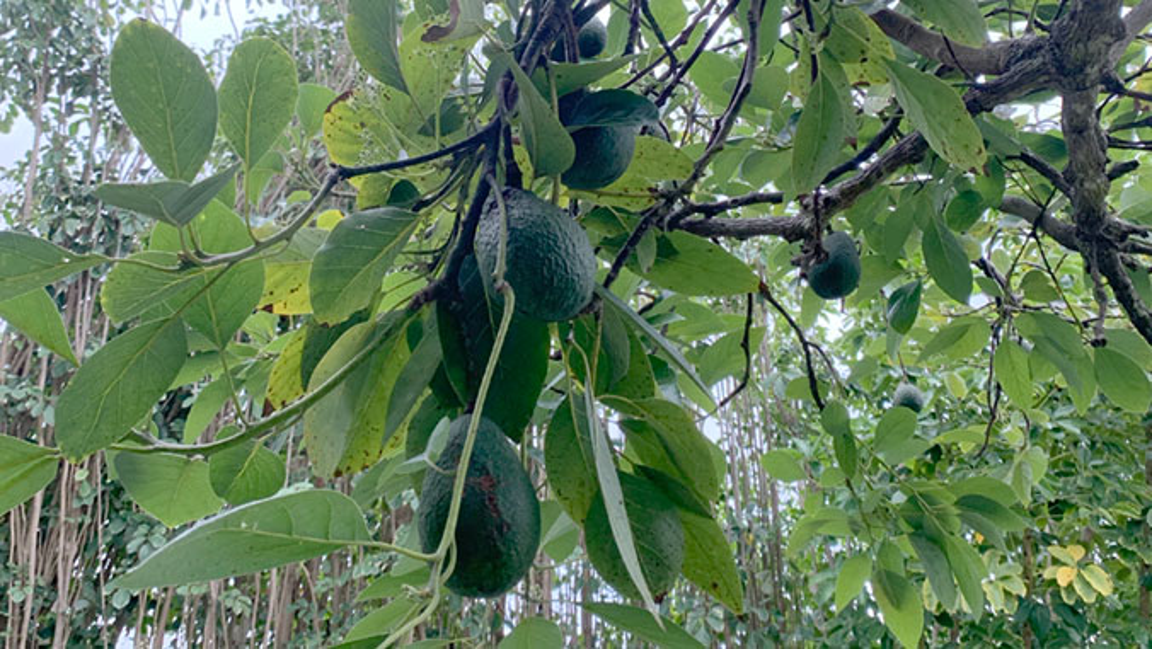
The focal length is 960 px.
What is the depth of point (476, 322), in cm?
68.8
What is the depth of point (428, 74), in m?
0.735
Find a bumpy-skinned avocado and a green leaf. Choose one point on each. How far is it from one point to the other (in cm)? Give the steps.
Bumpy-skinned avocado: at (483, 513), depth ≈ 57.3 cm
Green leaf: at (254, 540), depth ≈ 48.9 cm
Gap in the image plane ≈ 10.8 cm
Depth gap = 57.3 - 48.9 = 8.4 cm
Distance = √(gap in the image plane² + depth gap²) = √(10.8² + 8.4²) = 13.7 cm
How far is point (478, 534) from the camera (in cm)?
56.7
